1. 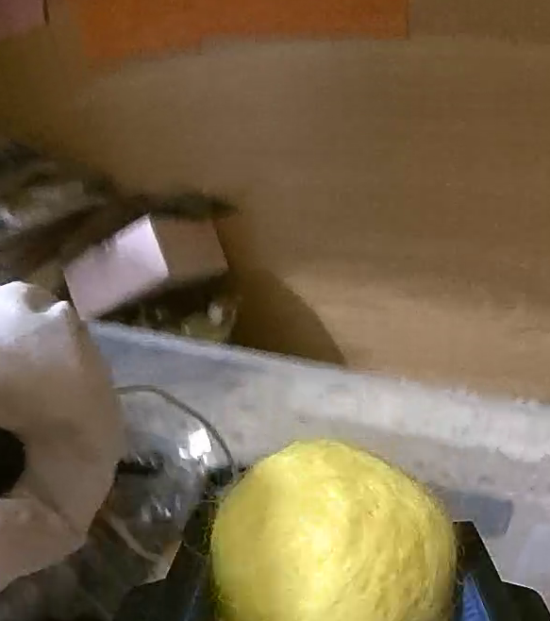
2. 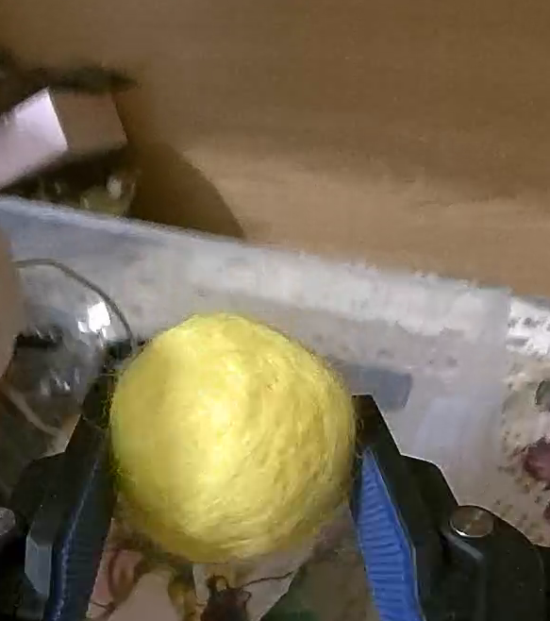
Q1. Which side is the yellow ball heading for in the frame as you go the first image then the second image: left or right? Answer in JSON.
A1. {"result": "left"}

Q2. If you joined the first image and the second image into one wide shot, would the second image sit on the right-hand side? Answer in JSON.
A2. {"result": "yes"}

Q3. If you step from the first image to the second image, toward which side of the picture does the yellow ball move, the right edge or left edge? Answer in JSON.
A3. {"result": "left edge"}

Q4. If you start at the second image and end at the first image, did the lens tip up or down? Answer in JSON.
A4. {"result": "up"}

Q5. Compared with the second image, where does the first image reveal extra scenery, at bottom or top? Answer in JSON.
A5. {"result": "top"}

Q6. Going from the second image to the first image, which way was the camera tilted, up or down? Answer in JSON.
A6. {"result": "up"}

